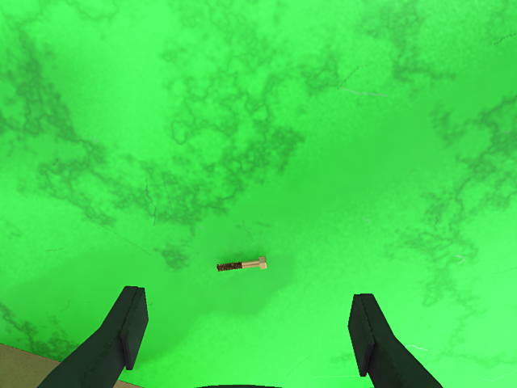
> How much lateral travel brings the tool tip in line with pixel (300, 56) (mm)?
I'd say 16mm right.
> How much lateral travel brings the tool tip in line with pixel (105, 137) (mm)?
I'd say 50mm left.
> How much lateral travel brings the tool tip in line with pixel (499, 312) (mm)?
I'd say 105mm right.
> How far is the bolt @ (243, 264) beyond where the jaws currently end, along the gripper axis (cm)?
The bolt @ (243, 264): 3.1cm.
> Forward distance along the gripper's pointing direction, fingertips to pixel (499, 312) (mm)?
Still 32mm.
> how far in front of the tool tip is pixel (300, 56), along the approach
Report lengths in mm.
36mm in the pointing direction.
